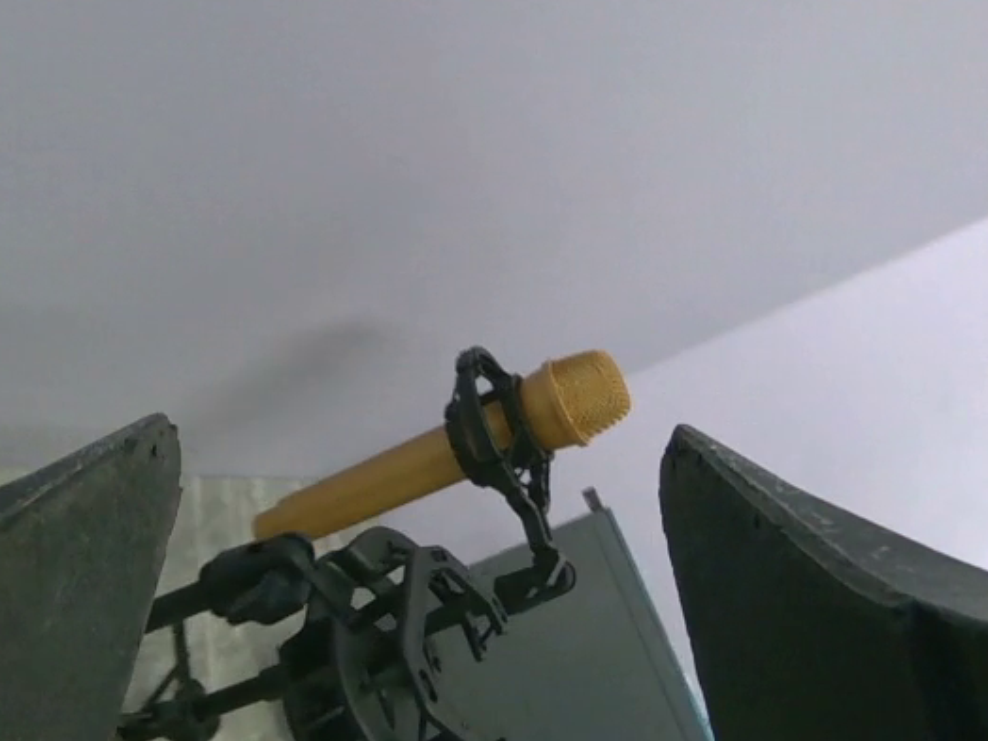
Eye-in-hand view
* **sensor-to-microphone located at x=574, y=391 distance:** 42.3 centimetres
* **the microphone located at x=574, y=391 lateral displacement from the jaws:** Right by 6.8 centimetres
